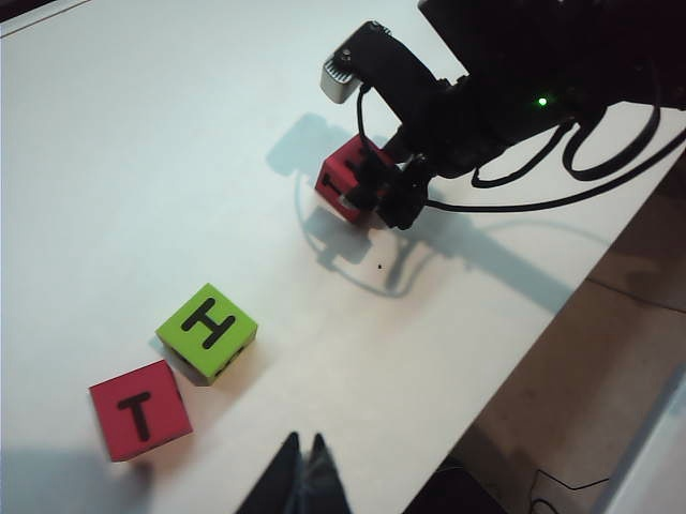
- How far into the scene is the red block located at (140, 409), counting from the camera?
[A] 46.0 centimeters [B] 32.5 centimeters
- B
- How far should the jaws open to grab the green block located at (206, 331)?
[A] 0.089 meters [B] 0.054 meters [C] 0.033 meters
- B
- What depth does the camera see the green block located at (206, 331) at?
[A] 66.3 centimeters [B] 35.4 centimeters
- B
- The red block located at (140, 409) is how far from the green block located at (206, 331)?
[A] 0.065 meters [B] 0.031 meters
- A
